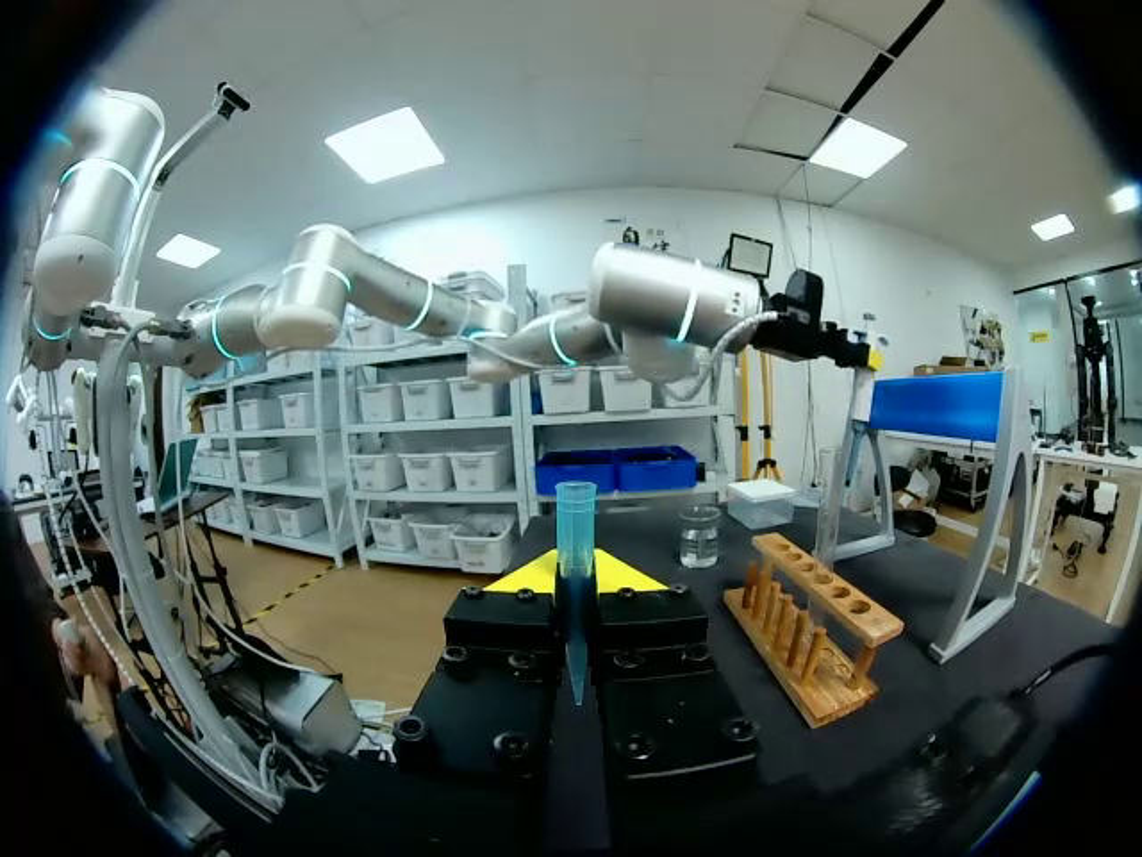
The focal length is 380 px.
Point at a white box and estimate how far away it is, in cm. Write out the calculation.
Pixel: (482, 468)
Edge pixels: (478, 449), (485, 492)
Size in pixels = sqrt((485 - 478)^2 + (492 - 449)^2) = 44 px
Real size: about 24.1 cm
Depth = focal length * real size / size in pixels = 380 * 24.1 / 44 = 208.1 cm
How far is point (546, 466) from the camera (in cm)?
193.4
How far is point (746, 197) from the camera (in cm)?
239.2
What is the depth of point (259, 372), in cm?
225.1
